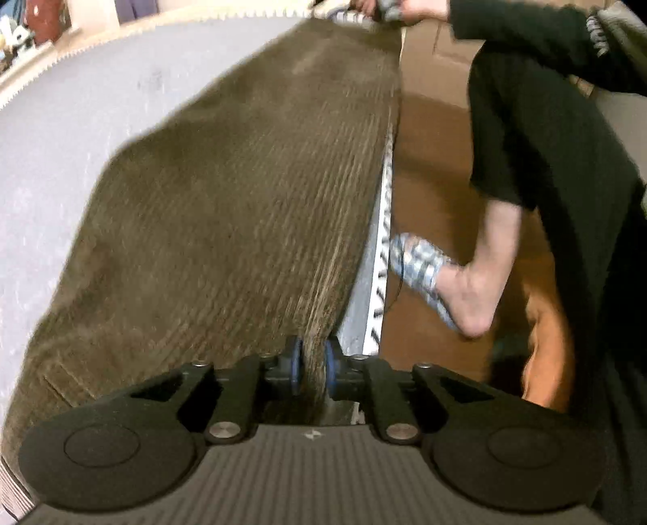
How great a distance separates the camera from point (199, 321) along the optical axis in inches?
7.04

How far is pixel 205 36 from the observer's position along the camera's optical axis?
1.714 ft

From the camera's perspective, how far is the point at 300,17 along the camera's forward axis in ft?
1.931

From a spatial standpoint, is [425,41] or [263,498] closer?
[263,498]

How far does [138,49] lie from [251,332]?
2.882 feet

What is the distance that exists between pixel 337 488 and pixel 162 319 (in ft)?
0.555

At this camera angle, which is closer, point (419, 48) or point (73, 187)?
point (73, 187)

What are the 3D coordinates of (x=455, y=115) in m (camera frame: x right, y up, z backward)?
(0.651, 0.730, -1.160)

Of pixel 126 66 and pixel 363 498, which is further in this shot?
pixel 126 66

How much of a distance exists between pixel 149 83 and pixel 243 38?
0.234 meters

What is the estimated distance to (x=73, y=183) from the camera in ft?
0.839

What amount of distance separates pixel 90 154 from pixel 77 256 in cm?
19.0

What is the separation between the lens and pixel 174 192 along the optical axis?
9.04 inches

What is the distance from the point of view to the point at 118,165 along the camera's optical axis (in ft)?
0.740

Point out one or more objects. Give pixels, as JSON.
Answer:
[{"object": "grey mattress", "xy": [73, 133]}, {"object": "ribbed brown corduroy pants", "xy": [227, 210]}]

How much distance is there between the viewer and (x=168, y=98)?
349 millimetres

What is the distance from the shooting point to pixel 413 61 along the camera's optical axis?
100.9 cm

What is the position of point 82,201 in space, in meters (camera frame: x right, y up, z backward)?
(-0.249, 0.074, -0.241)
